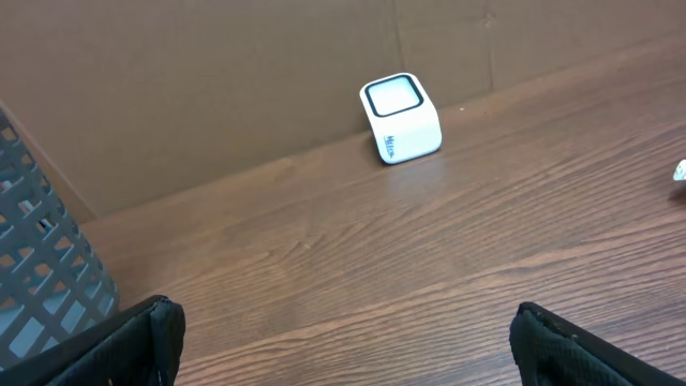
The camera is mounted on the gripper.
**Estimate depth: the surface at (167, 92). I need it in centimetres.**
57.6 centimetres

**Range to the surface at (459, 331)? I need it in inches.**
10.3 inches

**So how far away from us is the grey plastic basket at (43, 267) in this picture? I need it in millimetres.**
268 millimetres

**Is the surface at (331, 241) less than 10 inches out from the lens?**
no

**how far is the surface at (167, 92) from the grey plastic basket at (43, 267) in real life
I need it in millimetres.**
387 millimetres

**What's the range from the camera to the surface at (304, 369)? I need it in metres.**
0.272 metres

